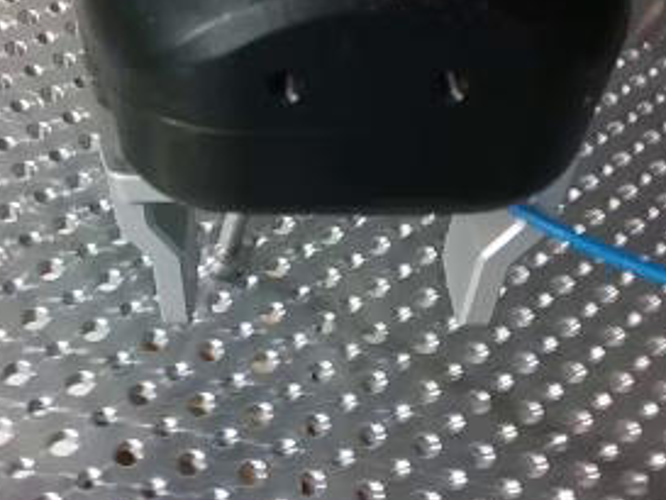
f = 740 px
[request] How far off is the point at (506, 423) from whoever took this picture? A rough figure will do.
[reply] 28 cm.
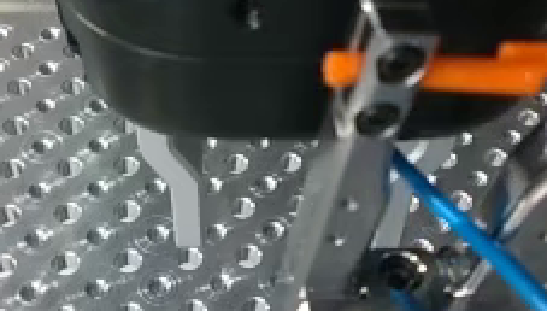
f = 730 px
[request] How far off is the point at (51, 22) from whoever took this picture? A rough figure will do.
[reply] 30 cm.
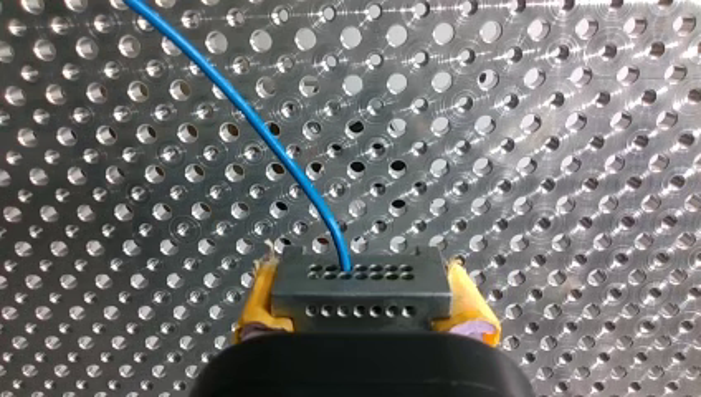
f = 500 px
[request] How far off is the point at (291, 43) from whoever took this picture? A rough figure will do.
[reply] 22 cm.
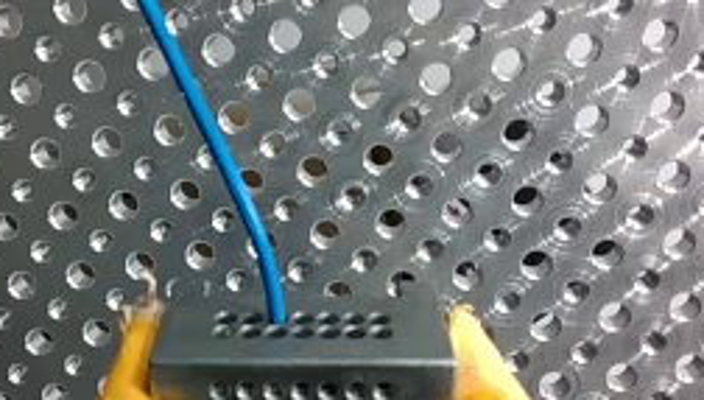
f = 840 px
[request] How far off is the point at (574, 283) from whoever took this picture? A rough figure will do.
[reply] 26 cm.
